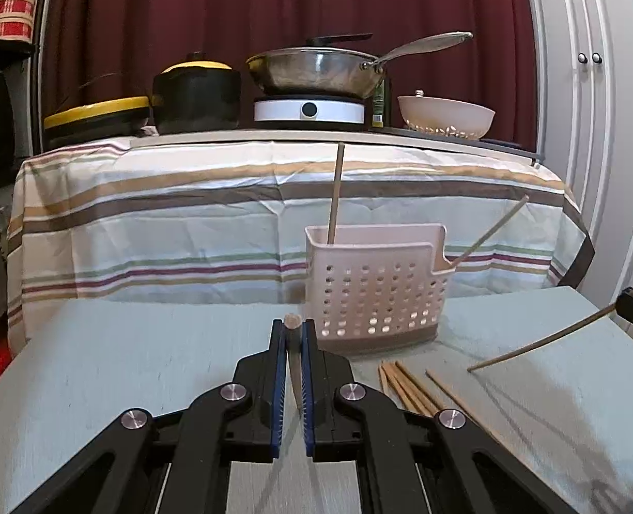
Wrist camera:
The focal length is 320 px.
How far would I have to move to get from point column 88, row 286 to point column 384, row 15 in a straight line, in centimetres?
approx. 116.7 cm
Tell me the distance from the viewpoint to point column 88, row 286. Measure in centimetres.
approx. 52.2 cm
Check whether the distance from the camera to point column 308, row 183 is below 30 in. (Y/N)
Y
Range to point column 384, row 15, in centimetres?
approx. 83.8 cm
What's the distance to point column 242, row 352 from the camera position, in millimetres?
approx. 378 mm
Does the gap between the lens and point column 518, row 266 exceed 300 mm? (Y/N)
Y
